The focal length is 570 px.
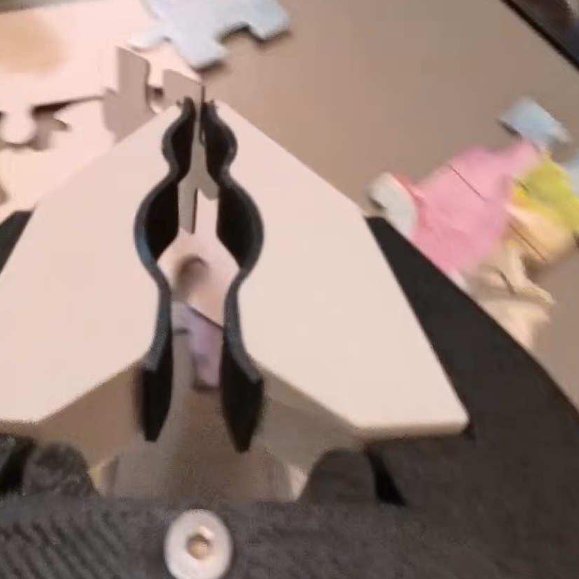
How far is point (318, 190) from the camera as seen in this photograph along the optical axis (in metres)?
0.10

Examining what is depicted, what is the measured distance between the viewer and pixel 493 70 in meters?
0.23

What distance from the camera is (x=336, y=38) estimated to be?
0.22 metres

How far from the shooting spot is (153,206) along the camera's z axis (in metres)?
0.10

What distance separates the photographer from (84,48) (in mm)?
198

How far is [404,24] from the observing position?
0.731 feet

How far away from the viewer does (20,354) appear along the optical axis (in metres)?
0.07

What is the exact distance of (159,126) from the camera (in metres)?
0.11

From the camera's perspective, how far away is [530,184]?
0.712 ft
